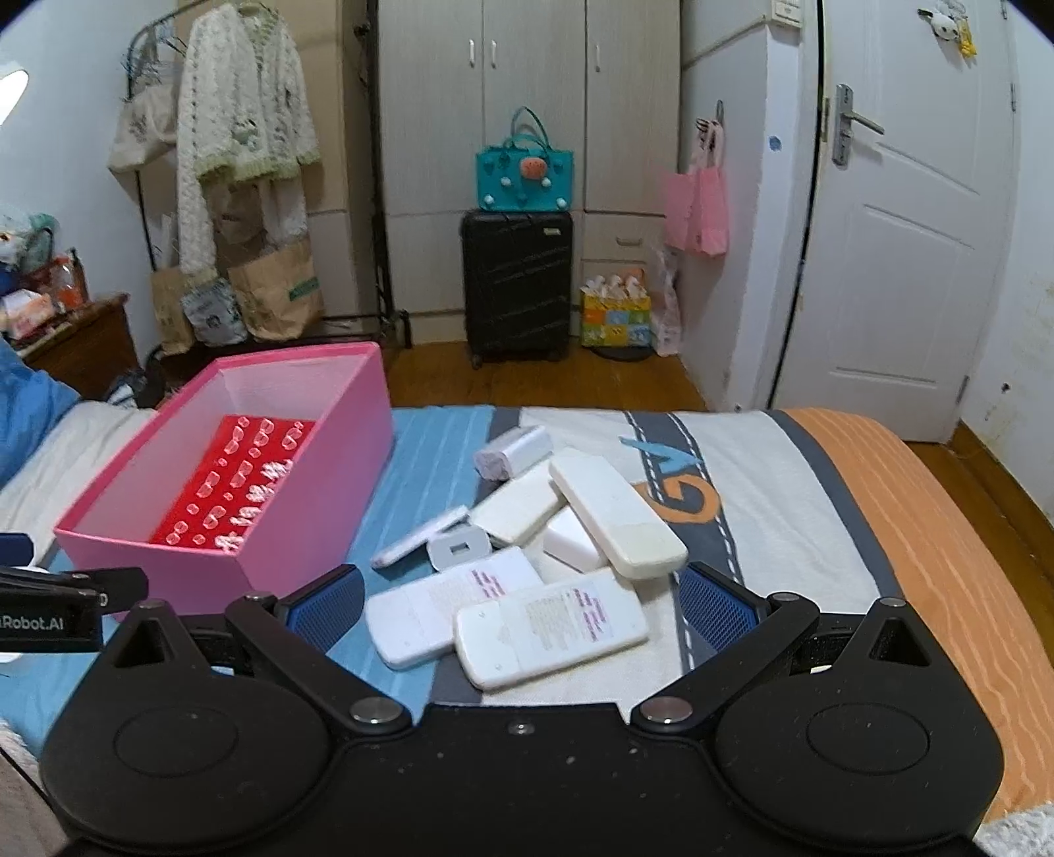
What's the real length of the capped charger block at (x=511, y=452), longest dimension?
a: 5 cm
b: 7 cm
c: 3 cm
b
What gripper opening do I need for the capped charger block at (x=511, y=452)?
4 cm
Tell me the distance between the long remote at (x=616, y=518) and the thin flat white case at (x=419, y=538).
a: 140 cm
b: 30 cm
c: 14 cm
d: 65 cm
c
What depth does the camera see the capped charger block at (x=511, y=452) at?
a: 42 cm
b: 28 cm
a
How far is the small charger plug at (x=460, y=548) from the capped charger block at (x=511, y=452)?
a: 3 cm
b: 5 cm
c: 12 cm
c
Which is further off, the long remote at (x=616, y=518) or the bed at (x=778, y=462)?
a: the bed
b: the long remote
a
